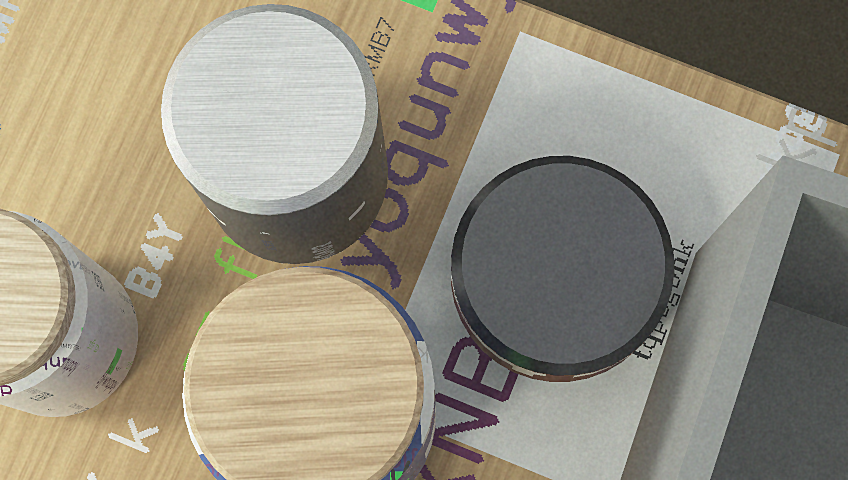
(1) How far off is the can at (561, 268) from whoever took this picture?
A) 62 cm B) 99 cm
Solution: A
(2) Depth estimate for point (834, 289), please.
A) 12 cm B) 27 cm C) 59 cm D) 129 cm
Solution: C
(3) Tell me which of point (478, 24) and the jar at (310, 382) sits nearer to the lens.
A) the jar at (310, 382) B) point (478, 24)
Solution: A
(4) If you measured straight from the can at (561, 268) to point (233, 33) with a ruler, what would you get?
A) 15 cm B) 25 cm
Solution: A
